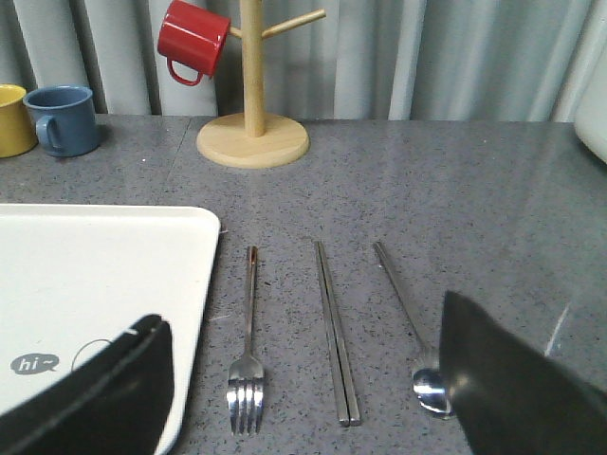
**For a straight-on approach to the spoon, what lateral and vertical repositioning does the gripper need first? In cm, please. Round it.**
The offset is 9 centimeters to the right and 15 centimeters down.

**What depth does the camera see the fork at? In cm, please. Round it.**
That's 34 centimeters.

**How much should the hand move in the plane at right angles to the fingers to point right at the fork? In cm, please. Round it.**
Move the gripper 4 centimeters to the left and 14 centimeters down.

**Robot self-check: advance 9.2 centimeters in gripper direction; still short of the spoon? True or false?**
true

